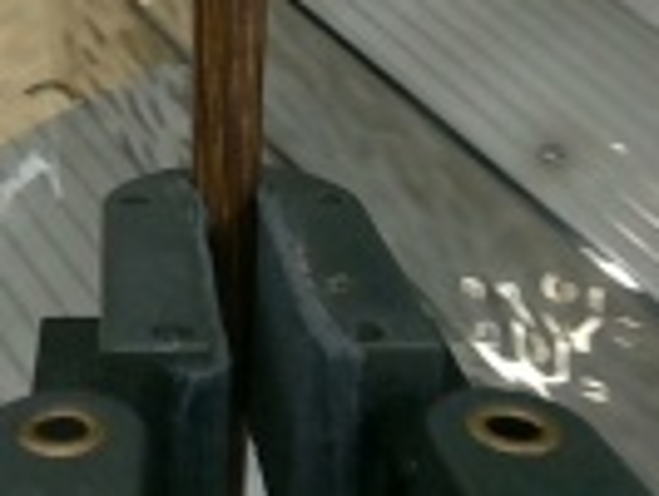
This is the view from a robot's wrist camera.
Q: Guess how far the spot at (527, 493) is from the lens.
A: 67 mm
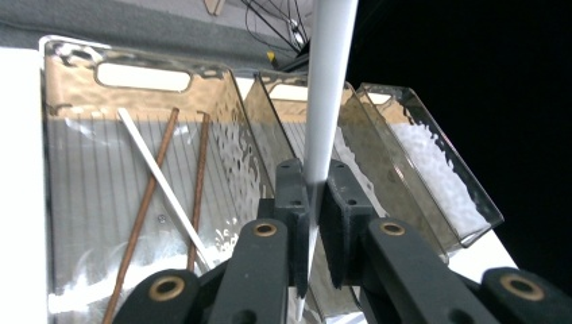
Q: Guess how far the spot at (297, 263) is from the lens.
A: 80 mm
